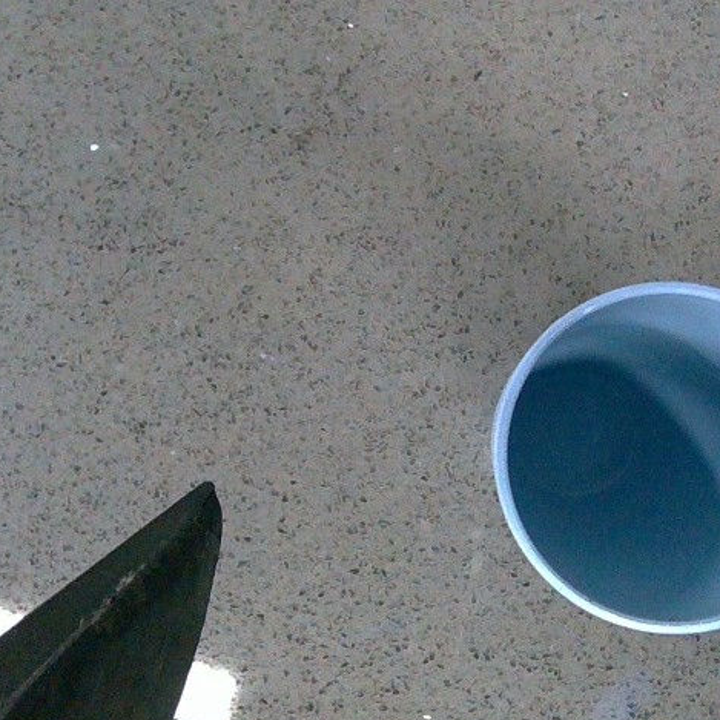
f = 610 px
The arm's lateral step to align the jaws with the blue cup at (624, 479) is seven centimetres to the right.
The approach depth from the fingertips to the blue cup at (624, 479) is about eleven centimetres.
